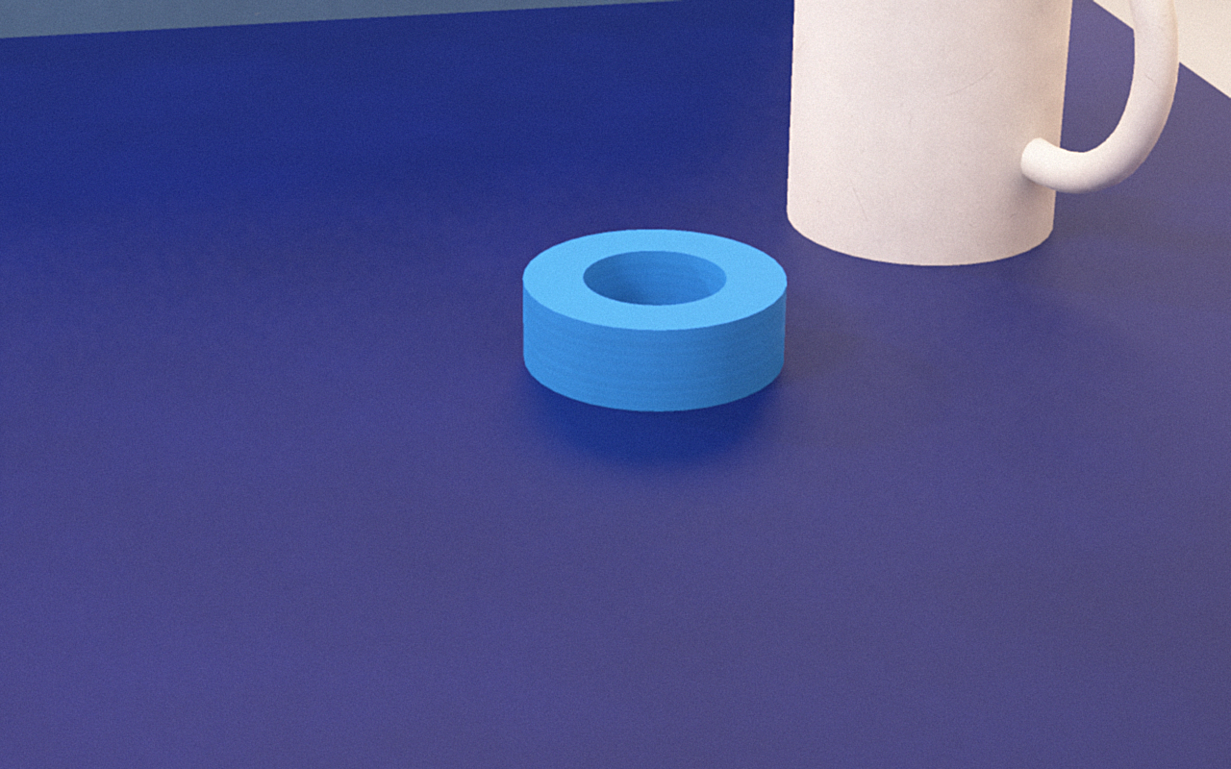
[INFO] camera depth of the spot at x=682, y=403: 52.5 cm
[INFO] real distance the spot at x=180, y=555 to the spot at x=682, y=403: 11.7 cm
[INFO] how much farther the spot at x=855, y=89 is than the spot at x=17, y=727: 17.8 cm
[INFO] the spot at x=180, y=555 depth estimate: 46.6 cm
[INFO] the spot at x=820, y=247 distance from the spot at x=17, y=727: 26.8 cm
